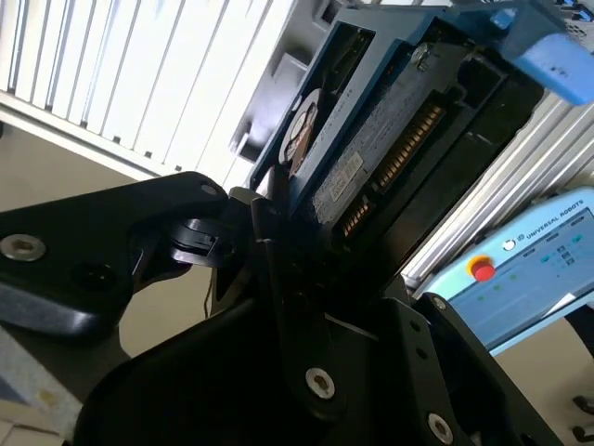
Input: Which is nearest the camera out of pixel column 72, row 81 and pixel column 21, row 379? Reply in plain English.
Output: Pretty sure it's pixel column 21, row 379.
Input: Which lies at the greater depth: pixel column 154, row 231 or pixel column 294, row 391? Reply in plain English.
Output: The more distant is pixel column 154, row 231.
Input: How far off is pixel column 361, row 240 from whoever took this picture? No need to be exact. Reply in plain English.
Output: It's about 10 centimeters away.
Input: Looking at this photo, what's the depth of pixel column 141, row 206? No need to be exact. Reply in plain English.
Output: I'd estimate 9 centimeters.
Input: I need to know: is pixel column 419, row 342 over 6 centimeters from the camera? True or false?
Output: true
